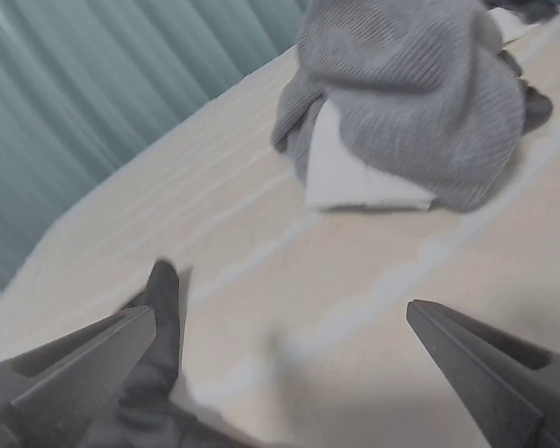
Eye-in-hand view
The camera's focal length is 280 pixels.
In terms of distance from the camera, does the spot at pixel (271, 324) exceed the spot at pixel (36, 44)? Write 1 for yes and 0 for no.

0

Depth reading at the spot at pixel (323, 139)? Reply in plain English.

Depth: 17.3 centimetres.

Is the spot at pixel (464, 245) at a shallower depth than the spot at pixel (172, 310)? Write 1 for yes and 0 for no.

1

